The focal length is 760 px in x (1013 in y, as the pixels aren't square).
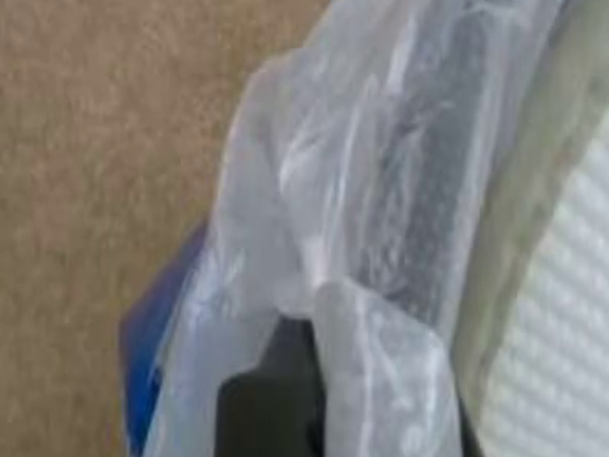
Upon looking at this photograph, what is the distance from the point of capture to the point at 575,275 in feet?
0.48

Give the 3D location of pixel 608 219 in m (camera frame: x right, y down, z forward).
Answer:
(0.057, -0.001, 0.146)

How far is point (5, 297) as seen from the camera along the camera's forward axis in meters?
0.40

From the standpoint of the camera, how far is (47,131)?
0.44 metres

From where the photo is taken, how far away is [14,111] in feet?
1.44

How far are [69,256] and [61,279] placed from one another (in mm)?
12

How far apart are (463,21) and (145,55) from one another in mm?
392

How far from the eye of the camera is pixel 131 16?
1.619 ft

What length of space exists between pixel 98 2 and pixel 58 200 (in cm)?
11.1

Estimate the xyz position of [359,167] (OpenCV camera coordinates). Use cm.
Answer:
(0.8, -0.7, 11.9)

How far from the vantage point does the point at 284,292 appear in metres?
0.13

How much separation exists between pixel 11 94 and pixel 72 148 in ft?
0.14

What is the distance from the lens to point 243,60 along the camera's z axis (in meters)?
0.52

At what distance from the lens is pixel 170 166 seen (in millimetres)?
468

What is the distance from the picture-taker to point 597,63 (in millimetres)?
140

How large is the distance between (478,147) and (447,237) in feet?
0.04

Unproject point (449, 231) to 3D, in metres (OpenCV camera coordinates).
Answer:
(0.021, 0.001, 0.112)
